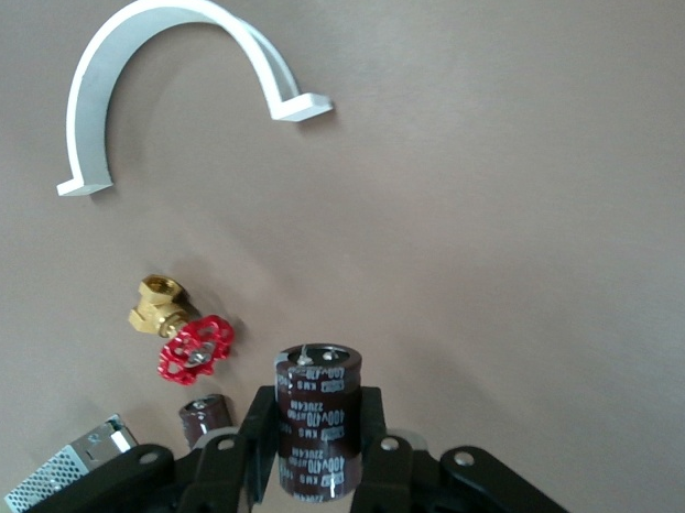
From the camera's point of view, which is nearer: point (x=388, y=61) or point (x=148, y=345)?
point (x=388, y=61)

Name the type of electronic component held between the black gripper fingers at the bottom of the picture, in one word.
Capacitor

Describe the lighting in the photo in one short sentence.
The lighting is soft and somewhat dim, with faint shadows on the surface.

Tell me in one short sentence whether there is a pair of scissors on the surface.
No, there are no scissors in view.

Is point (x=677, y=101) set back farther from the camera than the white curved bracket @ (x=96, y=88)? (Y/N)
N

depth of point (x=595, y=284)
217 millimetres

